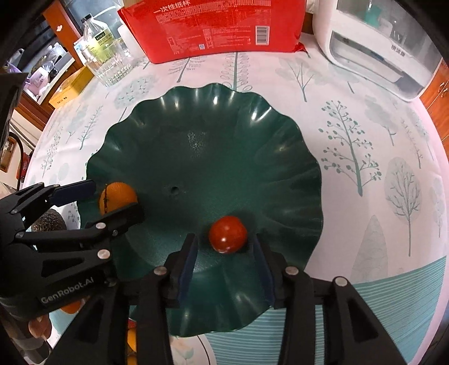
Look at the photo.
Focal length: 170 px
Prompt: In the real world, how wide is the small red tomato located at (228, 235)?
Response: 2.8 cm

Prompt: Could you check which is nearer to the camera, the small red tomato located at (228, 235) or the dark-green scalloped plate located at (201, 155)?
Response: the small red tomato

